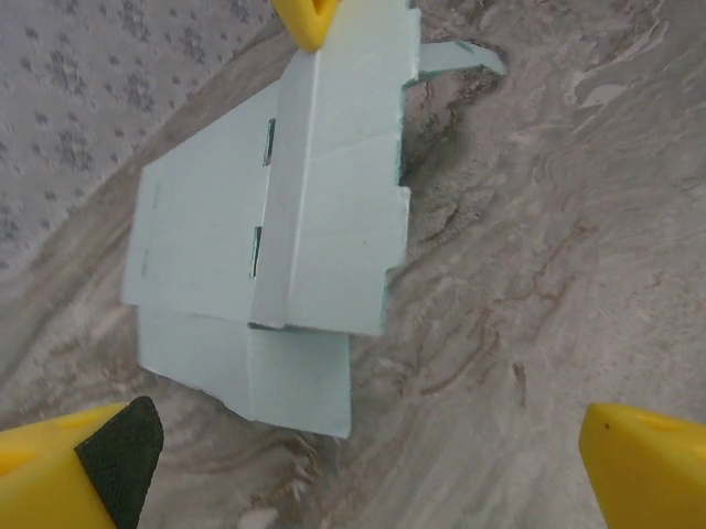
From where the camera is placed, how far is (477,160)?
1.058ft

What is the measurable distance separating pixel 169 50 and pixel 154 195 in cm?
41.2

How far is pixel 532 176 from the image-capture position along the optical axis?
0.964 feet

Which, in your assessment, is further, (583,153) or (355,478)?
(583,153)

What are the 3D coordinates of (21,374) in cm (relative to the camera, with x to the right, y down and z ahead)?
(-27.0, 8.8, 34.3)

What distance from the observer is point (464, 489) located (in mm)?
192

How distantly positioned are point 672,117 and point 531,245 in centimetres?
13.8

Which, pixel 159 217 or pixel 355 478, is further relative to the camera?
pixel 159 217

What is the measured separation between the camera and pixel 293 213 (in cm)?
13.0

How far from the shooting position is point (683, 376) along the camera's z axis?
0.190m

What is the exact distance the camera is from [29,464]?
0.068 metres

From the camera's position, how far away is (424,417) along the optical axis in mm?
218

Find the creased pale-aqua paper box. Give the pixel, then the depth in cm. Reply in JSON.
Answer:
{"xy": [321, 198], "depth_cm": 12.1}

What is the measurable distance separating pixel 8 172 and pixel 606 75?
1.936 feet

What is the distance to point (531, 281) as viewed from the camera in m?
0.245

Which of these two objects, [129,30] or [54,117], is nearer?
[54,117]

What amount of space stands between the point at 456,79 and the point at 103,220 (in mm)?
386

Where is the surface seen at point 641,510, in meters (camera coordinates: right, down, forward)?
(0.049, 0.042, 0.074)
